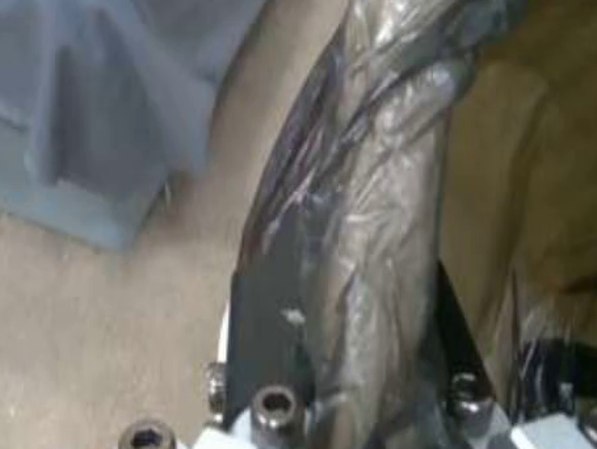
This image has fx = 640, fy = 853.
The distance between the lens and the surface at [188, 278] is 68.8 cm.
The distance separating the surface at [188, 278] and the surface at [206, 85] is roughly 16.0 cm.
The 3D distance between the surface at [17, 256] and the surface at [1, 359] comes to 10.8 cm.
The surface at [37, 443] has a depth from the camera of 58.0 cm.
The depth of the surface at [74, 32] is 48.2 cm.
